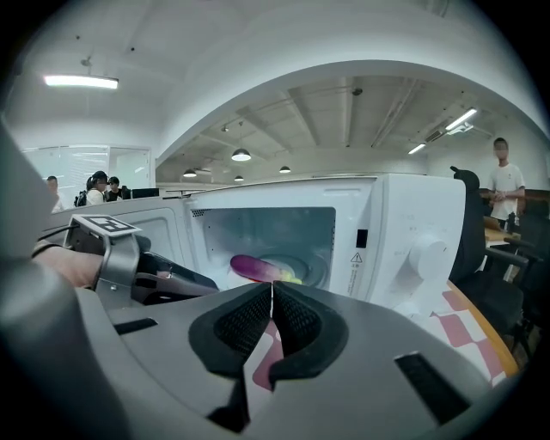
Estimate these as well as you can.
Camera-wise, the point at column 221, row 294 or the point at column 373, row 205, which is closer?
The point at column 221, row 294.
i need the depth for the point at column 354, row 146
437.9 cm.
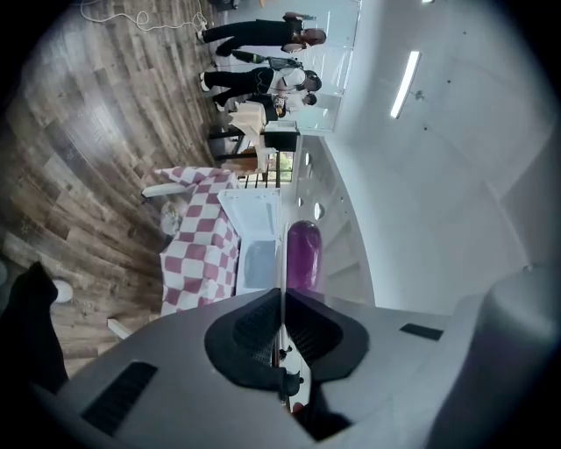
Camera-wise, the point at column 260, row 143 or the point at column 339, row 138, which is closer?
The point at column 260, row 143.
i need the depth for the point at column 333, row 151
281.2 cm.
